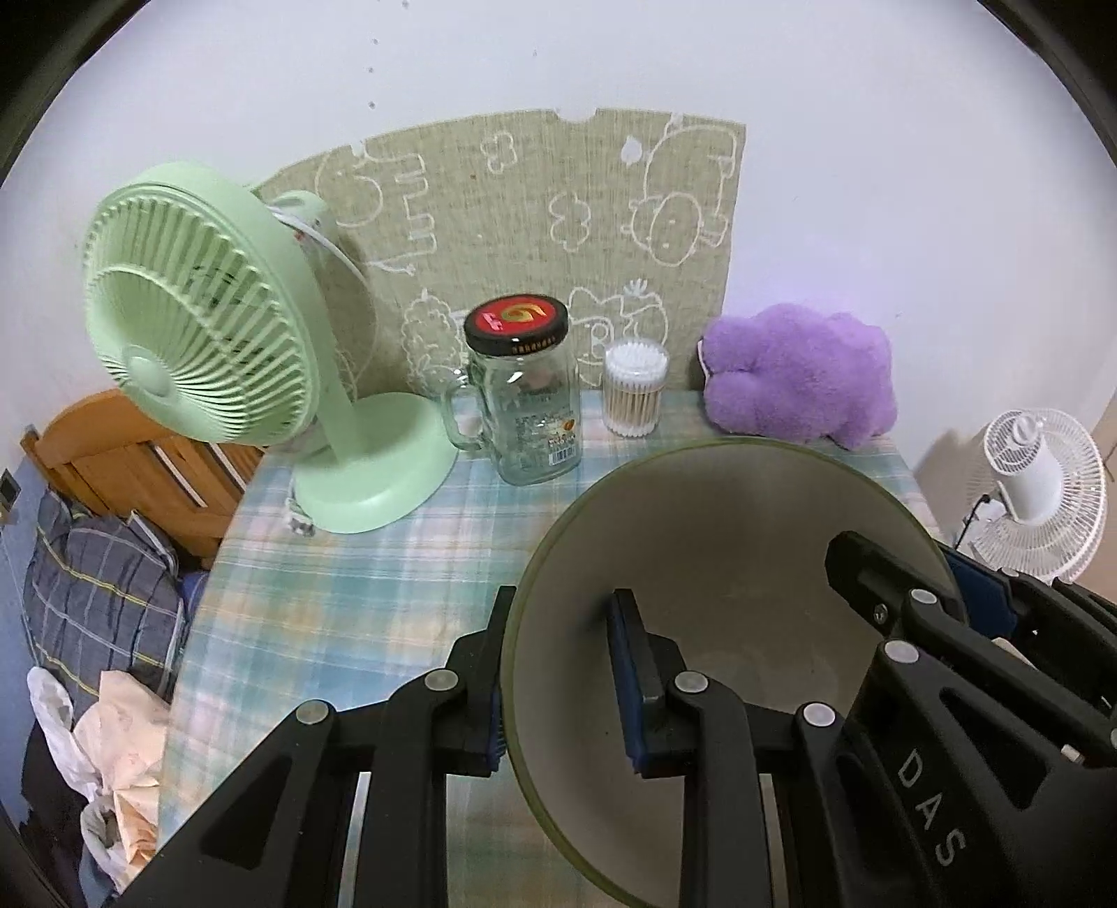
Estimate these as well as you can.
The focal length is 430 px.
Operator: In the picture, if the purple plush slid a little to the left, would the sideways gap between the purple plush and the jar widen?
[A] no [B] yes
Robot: [A]
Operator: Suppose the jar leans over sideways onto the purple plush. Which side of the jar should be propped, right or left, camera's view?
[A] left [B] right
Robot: [B]
